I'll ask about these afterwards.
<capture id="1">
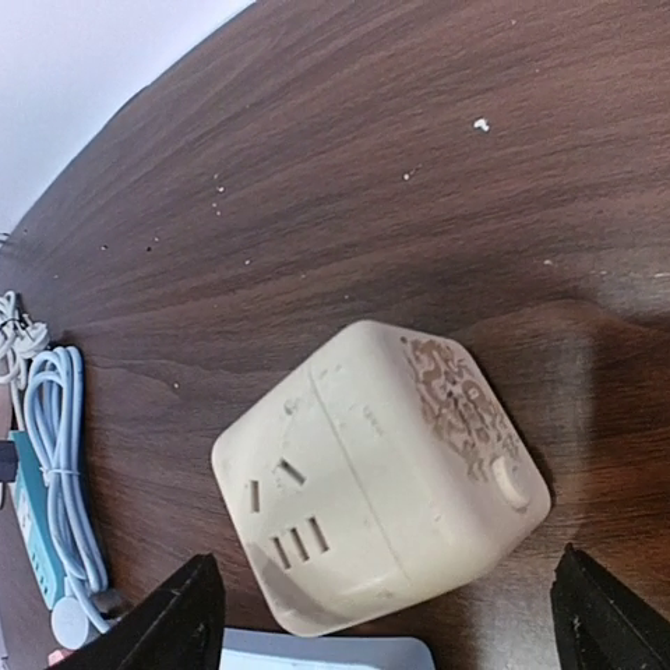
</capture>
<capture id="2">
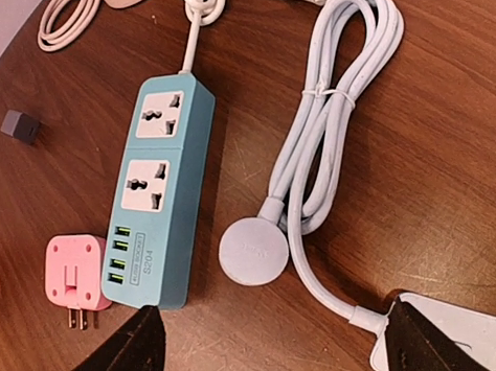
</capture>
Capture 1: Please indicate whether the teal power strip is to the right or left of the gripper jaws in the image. left
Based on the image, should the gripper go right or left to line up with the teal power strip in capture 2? left
